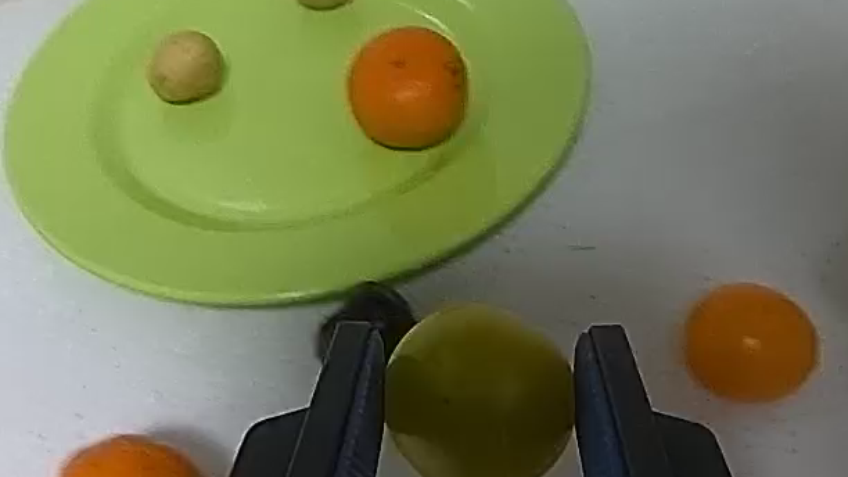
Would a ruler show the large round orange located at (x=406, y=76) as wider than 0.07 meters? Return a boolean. False
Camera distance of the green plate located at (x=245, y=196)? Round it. The depth is 0.27 meters.
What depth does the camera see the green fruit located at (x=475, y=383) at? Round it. The camera is 0.11 meters from the green fruit located at (x=475, y=383).
